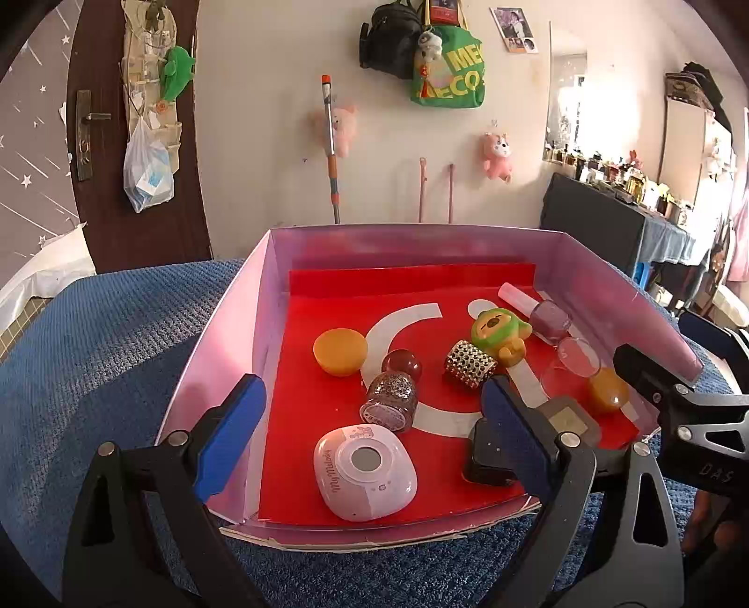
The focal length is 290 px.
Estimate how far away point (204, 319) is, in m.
0.243
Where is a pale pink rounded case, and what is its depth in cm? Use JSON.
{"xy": [365, 475], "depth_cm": 11.0}
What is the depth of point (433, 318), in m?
0.251
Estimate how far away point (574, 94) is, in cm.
101.1
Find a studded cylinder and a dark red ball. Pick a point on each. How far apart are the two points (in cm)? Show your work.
Studded cylinder: pixel (471, 364), depth: about 18.1 cm
Dark red ball: pixel (401, 365), depth: about 17.7 cm
Gap in the image plane: about 4.7 cm
Depth gap = 18.1 - 17.7 = 0.4 cm
Total distance = sqrt(gap in the image plane^2 + depth gap^2) = sqrt(4.7^2 + 0.4^2) = 4.7 cm
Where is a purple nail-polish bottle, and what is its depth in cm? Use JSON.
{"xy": [553, 318], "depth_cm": 21.7}
